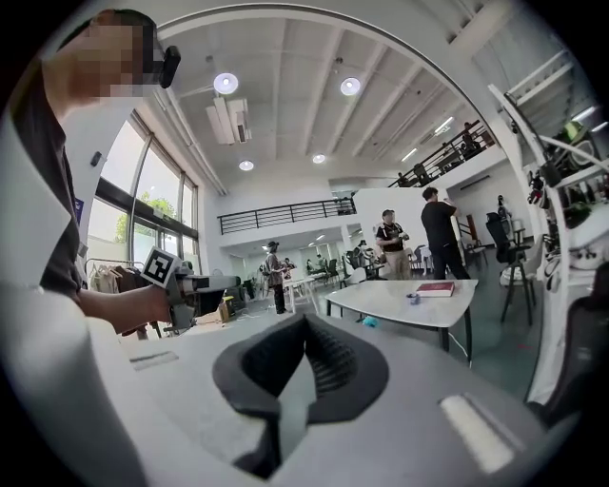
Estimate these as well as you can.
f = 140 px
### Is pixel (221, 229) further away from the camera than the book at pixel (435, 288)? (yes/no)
Yes

